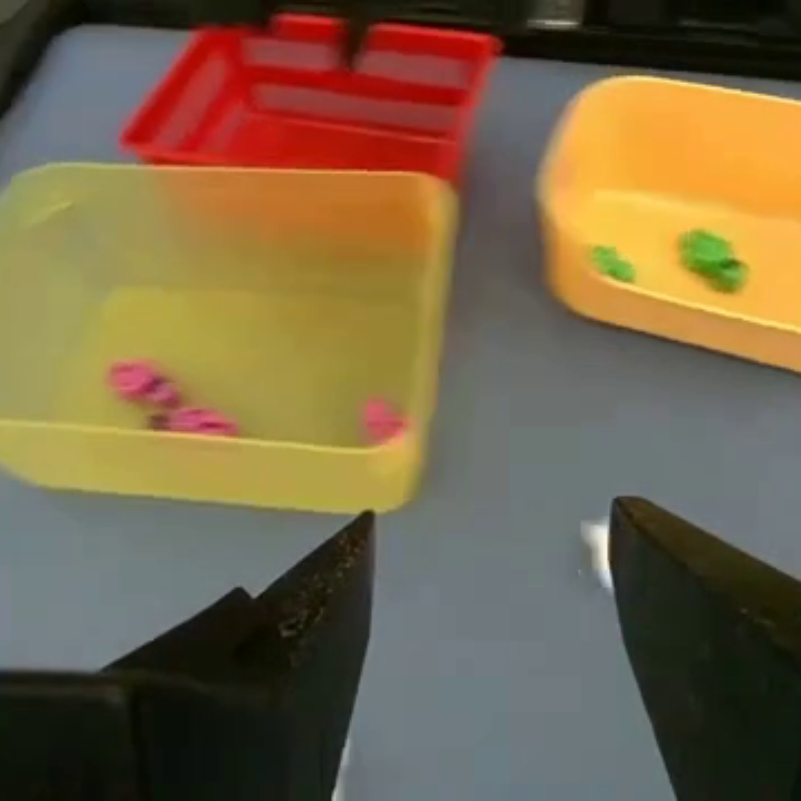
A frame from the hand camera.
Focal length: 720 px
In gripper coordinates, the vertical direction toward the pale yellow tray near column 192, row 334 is down.
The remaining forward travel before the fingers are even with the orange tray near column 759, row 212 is 10.0in.
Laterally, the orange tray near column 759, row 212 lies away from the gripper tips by 6.1in to the right.
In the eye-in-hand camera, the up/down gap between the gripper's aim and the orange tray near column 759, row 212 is 1.1in up.
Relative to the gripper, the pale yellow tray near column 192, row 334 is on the left.
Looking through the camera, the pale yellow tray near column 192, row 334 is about 13.0in away.
